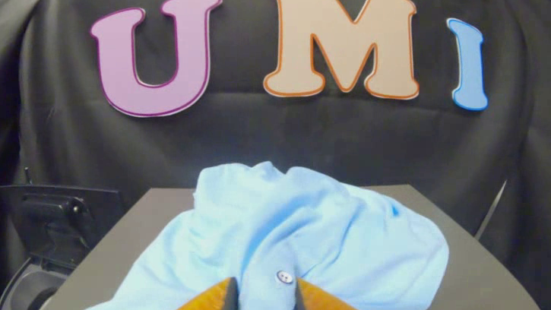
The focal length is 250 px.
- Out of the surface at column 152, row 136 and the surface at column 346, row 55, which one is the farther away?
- the surface at column 152, row 136
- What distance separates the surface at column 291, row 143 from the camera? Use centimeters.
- about 48.3 centimetres
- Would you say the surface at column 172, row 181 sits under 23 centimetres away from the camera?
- no
